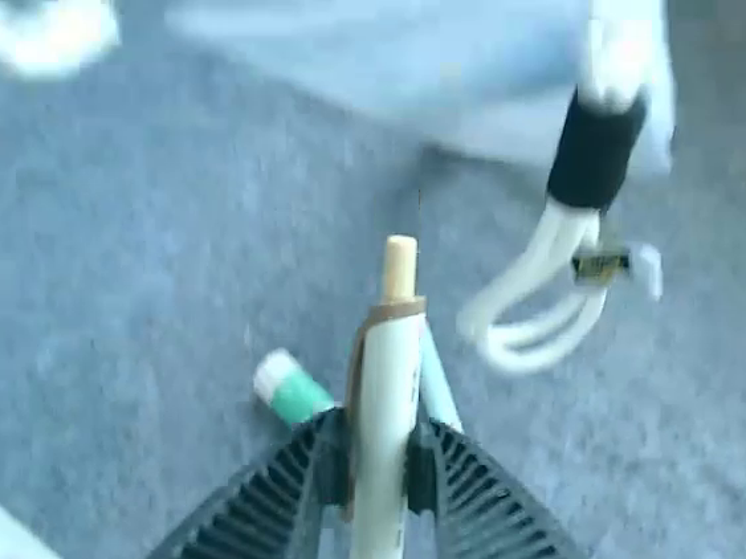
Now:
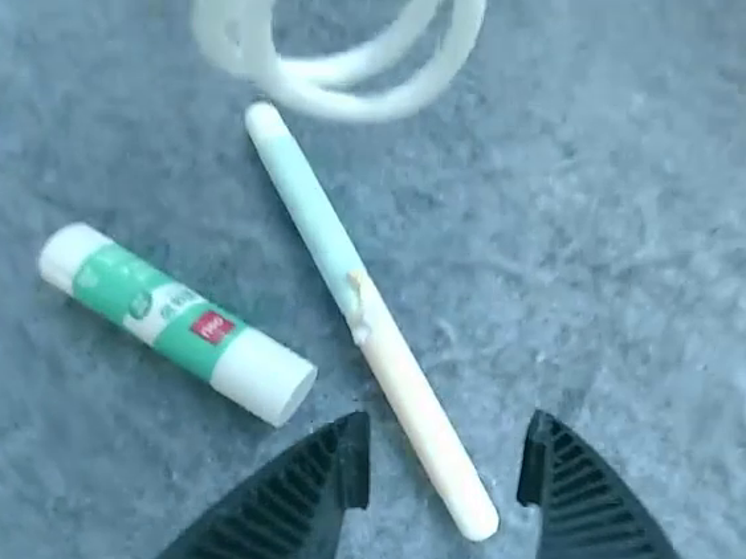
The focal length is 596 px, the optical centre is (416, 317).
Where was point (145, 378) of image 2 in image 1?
hidden
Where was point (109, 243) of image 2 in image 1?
[307, 370]
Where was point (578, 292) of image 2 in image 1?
[595, 472]
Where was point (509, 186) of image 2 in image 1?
[563, 391]
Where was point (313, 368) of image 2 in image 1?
hidden
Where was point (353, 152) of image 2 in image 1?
[462, 349]
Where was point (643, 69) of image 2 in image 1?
[653, 339]
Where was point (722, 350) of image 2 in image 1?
[694, 533]
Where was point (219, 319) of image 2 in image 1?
hidden
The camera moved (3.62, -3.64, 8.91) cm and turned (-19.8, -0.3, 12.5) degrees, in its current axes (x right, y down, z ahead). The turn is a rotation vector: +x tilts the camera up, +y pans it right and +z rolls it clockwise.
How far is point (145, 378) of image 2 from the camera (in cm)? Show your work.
In image 1: hidden, so can't triangulate
Depth by eye ≈ 17.8 cm
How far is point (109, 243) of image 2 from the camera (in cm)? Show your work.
In image 1: (307, 370)
Lens distortion: small
With the camera's turn undone = (307, 370) rotated by (19.8, 0.3, -12.5) degrees = (299, 185)
Parallax in x = 299 - 109 = 190 px
Pixels from centre = 299 - 416 = -117 px
Depth = (focal length × move right - pixels from centre × move ahead) / parallax = (596 × 3.62 - (-117) × 8.91) / 190 = (2157.52 - (-1042.47)) / 190 = 3199.99 / 190 = 16.8 cm
